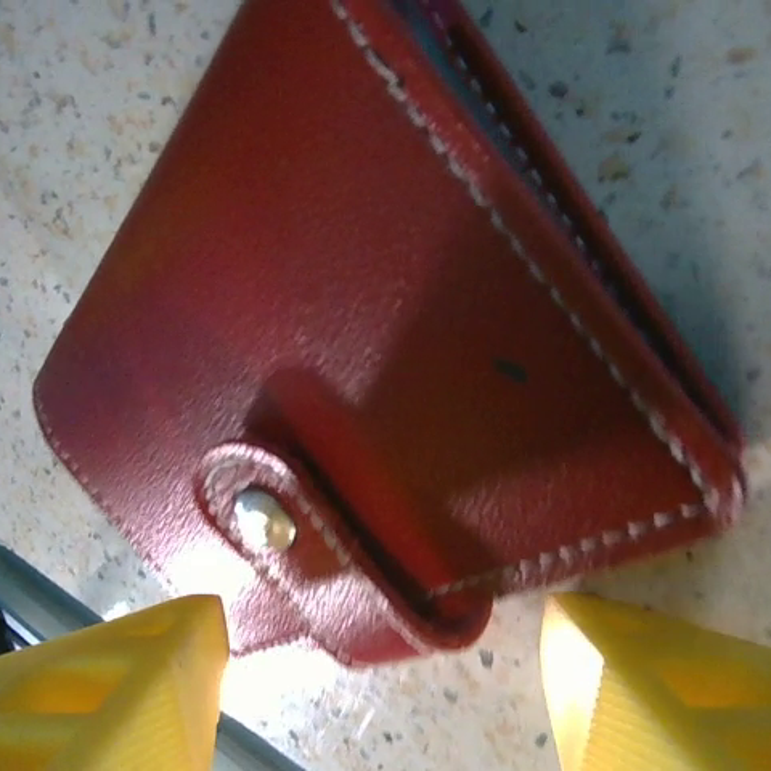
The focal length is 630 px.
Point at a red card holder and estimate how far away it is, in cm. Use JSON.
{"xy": [362, 312], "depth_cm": 7.3}
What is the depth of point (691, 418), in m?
0.061
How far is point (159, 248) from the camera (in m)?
0.086
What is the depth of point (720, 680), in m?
0.070
